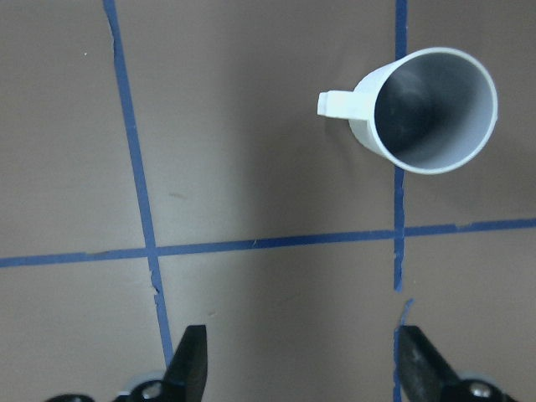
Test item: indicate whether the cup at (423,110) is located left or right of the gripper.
Right
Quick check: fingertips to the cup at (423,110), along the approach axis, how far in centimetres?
~19.7 centimetres
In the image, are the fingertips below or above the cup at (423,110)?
Below
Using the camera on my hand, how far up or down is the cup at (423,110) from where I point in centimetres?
Up by 11.7 centimetres
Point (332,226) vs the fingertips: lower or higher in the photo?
Higher
